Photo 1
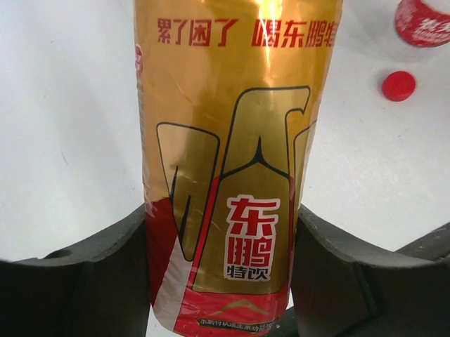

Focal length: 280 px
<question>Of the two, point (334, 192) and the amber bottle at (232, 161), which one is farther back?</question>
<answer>Point (334, 192).</answer>
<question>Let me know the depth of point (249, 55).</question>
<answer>Approx. 0.073 m.</answer>
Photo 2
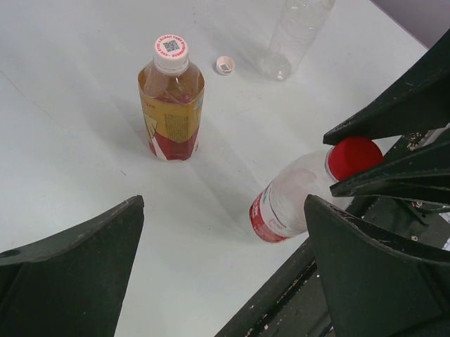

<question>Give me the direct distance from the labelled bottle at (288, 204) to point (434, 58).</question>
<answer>Approx. 0.141 m.</answer>
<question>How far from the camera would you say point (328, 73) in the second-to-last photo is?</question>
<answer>Approx. 0.326 m.</answer>
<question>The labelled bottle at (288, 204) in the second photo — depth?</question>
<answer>Approx. 0.238 m.</answer>
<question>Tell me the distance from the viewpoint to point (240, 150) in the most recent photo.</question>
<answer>Approx. 0.420 m.</answer>
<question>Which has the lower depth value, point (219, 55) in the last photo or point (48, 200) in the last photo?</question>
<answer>Point (48, 200) in the last photo.</answer>
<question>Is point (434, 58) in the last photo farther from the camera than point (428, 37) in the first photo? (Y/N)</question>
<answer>N.</answer>
